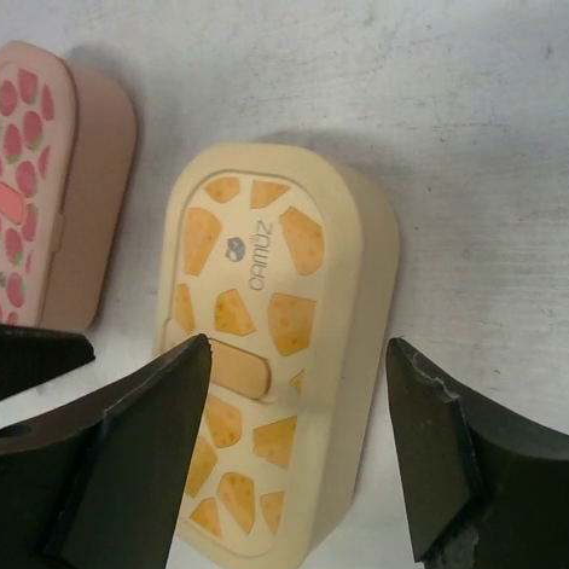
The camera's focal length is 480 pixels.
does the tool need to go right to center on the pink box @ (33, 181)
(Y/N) N
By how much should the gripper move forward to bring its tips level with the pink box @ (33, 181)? Approximately 5.7 inches.
